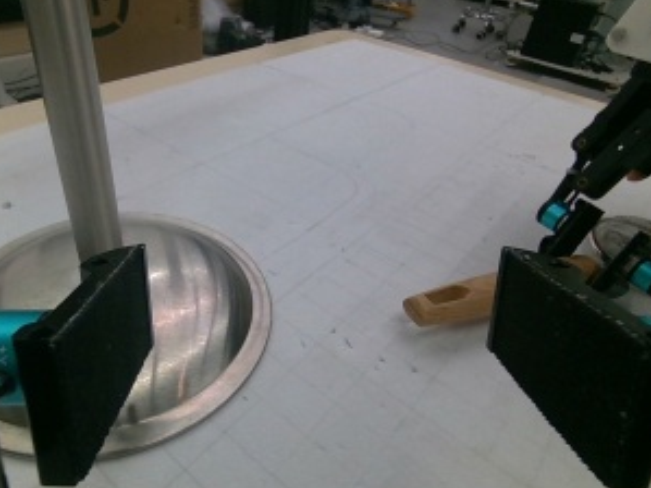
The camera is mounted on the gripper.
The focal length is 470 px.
Q1. Camera distance of the surface at (617, 49)?
A1. 21.0cm

Q2. What is the depth value of the surface at (72, 103)?
A2. 14.3cm

Q3. please estimate depth for the surface at (453, 476)
A3. 17.1cm

Q4. Report the depth value at the surface at (580, 62).
A4. 301.3cm

Q5. Please compute the straight-line distance between the surface at (72, 103) and the surface at (580, 62).
A5. 344.8cm

